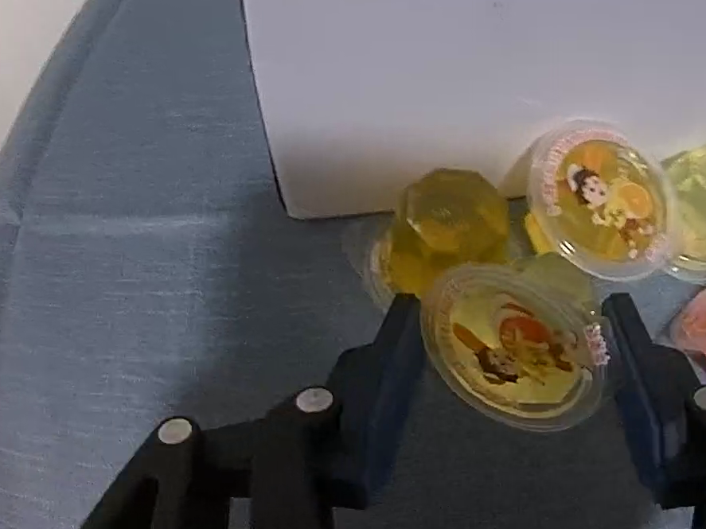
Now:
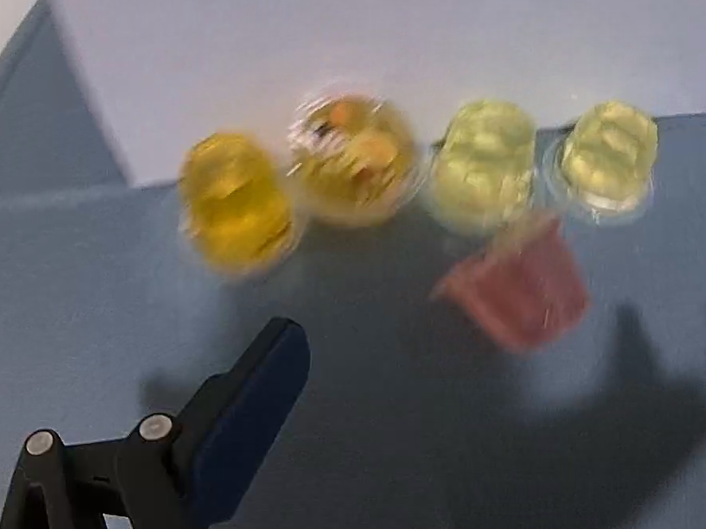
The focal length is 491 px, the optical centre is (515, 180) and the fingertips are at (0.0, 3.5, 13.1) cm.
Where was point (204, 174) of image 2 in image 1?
[427, 215]
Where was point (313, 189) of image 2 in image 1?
[569, 238]
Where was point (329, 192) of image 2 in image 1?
[586, 242]
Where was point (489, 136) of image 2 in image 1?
[705, 184]
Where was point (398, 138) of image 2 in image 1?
[651, 186]
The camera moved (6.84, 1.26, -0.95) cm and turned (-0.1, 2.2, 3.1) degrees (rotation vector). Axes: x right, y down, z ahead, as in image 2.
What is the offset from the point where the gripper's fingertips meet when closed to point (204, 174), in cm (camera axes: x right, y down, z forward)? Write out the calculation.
Same point in image 1: (427, 215)
Lens distortion: too large to triangulate
Depth by eye: about 12.2 cm
Right of the camera: about -9.0 cm
Down from the camera: about -0.2 cm
From the fingertips = (right, down, depth) - fingertips = (-9.0, -0.2, 12.2) - (0.0, 3.5, 13.1) = (-9.0, -3.7, -0.9) cm
Is that point where the fingertips would close? no
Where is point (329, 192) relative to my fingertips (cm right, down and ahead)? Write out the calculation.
Same point in image 1: (586, 242)
Lens distortion: small
With the camera's turn undone = (586, 242) rotated by (0.1, -2.2, -3.1) degrees = (570, 237)
Shift in x = 570 - 329 = 241 px
Pixels from centre = 570 - 515 = 55 px
Depth = (focal length * move right - pixels from centre * move ahead) / shift = (491 * 6.84 - 55 * (-0.95)) / 241 = (3358.44 - (-52.25)) / 241 = 3410.69 / 241 = 14.2 cm
Right of the camera: about -5.6 cm
Down from the camera: about 0.4 cm
From the fingertips = (right, down, depth) - fingertips = (-5.6, 0.4, 14.2) - (0.0, 3.5, 13.1) = (-5.6, -3.1, 1.1) cm
Is that point where the fingertips would close? no
